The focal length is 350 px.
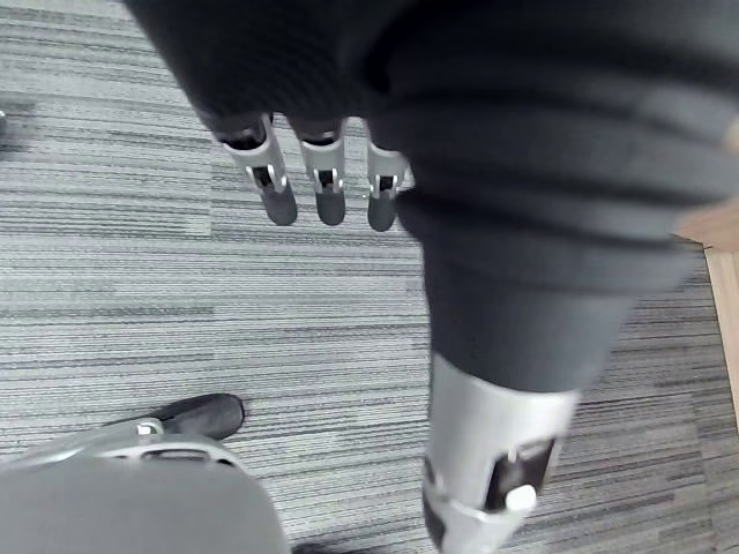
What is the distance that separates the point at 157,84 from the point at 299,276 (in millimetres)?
393

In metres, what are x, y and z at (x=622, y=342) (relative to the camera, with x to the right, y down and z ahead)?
(0.502, 0.115, 0.719)

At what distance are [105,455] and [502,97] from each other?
264mm

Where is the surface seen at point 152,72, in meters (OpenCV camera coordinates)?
(-0.373, -0.354, 0.577)

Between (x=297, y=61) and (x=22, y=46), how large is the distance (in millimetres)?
818

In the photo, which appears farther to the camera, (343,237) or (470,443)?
(343,237)

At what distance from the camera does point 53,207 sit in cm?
51.6

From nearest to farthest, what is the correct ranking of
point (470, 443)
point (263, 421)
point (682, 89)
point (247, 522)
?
1. point (682, 89)
2. point (470, 443)
3. point (247, 522)
4. point (263, 421)

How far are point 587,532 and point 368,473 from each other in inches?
16.89

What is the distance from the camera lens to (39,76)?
0.538 meters

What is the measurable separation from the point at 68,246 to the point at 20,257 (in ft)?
0.207

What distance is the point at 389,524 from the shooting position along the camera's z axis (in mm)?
553

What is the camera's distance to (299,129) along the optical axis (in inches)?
4.05

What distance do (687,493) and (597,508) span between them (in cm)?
23.1

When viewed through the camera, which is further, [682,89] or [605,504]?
[605,504]

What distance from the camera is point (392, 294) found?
613 mm

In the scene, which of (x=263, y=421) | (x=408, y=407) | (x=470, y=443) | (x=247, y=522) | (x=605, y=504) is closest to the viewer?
(x=470, y=443)

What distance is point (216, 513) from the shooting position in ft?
0.583

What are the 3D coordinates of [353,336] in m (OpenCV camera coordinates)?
(-0.042, 0.084, 0.584)

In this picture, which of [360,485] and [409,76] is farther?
[360,485]

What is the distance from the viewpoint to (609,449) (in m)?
0.671

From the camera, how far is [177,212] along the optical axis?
21.79 inches

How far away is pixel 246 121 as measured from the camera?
7.0 centimetres
